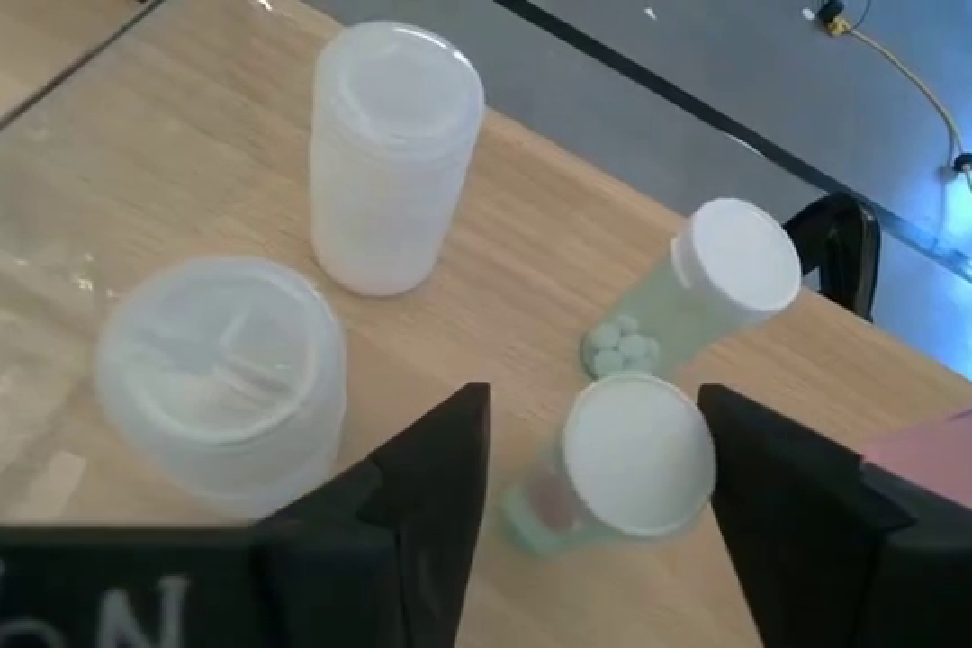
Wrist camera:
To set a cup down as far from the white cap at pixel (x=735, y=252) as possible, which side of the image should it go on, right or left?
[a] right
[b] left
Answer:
b
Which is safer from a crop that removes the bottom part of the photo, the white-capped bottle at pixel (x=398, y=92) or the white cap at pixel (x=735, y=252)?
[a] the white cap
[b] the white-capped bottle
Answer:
b
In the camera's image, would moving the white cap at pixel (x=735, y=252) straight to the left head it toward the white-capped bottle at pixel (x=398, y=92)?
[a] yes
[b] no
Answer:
a
